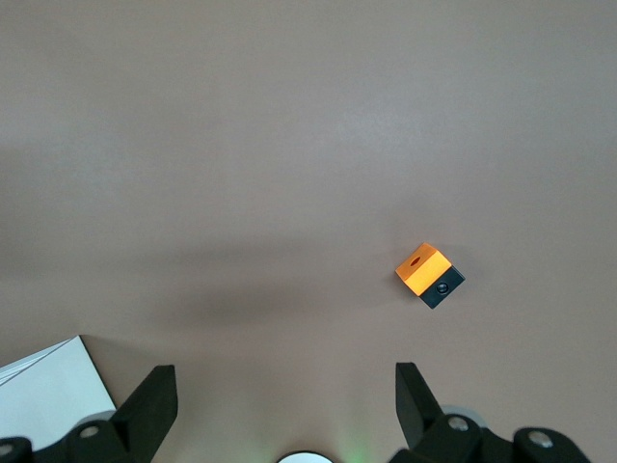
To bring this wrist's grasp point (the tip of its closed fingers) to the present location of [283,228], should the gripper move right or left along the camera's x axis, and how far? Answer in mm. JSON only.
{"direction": "left", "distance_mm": 36}

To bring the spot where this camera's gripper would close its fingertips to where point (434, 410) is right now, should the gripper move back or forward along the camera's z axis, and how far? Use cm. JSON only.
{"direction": "back", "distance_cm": 4.9}

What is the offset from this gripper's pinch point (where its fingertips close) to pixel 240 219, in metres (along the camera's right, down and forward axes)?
(-0.110, -0.083, 0.480)

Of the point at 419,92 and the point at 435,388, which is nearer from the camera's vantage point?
the point at 419,92

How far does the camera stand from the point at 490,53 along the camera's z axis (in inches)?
23.40

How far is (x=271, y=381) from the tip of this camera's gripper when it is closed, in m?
0.571

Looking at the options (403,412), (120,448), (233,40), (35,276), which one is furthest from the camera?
(35,276)

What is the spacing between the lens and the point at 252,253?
2.142 ft

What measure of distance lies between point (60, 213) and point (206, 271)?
0.276 metres

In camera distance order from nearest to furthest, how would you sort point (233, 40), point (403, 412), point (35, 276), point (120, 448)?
1. point (120, 448)
2. point (403, 412)
3. point (233, 40)
4. point (35, 276)

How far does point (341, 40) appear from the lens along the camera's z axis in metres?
0.596

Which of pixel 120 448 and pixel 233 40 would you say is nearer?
pixel 120 448

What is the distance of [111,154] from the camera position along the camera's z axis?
0.632 metres

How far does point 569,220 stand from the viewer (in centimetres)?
63.2

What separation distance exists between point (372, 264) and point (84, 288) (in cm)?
51.9

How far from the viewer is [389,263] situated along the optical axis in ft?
2.134

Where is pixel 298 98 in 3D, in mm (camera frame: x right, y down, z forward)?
(-20, -220, 612)

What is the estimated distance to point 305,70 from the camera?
605mm

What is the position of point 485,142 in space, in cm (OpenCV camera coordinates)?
(29.0, -15.0, 61.5)

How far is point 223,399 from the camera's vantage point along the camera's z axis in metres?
0.696

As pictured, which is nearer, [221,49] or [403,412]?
[403,412]

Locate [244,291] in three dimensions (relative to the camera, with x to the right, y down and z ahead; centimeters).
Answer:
(-11.8, 10.4, 66.4)

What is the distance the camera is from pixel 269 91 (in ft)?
2.005

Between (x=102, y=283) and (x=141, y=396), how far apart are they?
63.0 cm

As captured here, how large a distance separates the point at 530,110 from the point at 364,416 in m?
0.609

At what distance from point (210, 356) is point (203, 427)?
0.148 m

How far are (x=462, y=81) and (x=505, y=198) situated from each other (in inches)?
8.15
